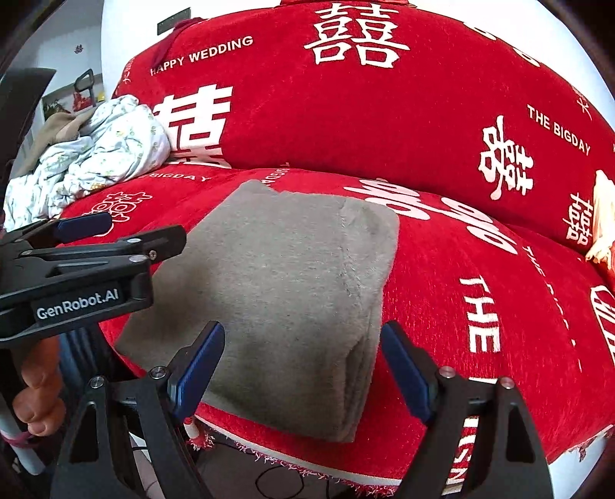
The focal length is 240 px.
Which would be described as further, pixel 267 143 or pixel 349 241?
pixel 267 143

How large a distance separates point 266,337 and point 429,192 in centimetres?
52.4

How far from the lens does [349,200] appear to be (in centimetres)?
27.7

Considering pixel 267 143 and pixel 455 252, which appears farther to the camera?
pixel 267 143

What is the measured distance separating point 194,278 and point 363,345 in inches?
5.38

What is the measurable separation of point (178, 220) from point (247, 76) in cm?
47.0

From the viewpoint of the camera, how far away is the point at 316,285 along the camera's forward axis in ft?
0.578

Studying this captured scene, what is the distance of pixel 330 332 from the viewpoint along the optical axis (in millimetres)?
148

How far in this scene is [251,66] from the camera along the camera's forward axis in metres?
0.476

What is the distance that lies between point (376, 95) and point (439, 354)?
50.6cm

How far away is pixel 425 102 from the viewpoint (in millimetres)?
376

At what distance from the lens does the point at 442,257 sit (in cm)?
26.9

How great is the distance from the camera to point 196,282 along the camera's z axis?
0.173m

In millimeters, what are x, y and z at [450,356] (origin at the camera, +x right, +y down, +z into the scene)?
(136, 87, 172)

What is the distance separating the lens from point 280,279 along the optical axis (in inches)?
7.11

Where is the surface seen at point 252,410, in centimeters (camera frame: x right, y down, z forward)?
(-3.0, 8.9, 12.1)

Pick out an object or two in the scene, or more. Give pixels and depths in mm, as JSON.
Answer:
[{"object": "folded grey garment", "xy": [293, 299], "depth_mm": 167}]

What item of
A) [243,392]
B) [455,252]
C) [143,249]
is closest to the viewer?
[143,249]
